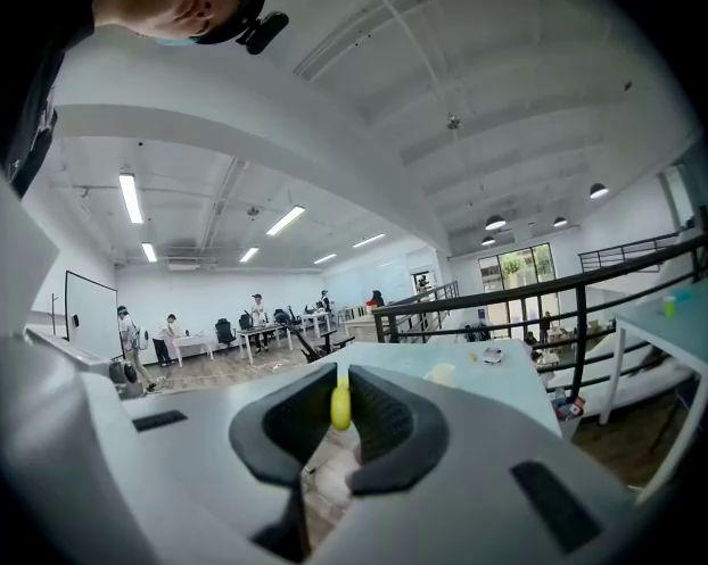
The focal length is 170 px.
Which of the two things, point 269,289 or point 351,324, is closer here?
point 351,324

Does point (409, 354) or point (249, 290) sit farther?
point (249, 290)

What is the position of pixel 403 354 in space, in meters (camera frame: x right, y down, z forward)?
(0.310, 0.446, 1.008)

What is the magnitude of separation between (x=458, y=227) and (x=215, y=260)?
8923 mm

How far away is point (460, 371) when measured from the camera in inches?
25.14

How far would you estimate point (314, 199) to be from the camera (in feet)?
12.098

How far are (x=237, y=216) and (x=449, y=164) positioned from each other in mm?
4991

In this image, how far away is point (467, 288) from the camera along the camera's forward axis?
17.878 feet

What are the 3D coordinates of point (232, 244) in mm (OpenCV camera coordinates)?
(-3819, -1198, 4658)

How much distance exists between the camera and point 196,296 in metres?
4.155

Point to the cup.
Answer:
(442, 374)

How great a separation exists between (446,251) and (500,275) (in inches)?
82.60

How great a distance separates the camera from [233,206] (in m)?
3.034

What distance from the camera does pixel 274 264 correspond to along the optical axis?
5.978 meters

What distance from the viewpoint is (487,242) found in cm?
523.9

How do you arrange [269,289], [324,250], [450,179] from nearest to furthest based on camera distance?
[450,179] < [269,289] < [324,250]

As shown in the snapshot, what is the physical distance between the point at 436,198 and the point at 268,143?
4865mm

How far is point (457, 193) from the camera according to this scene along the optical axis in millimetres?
4200
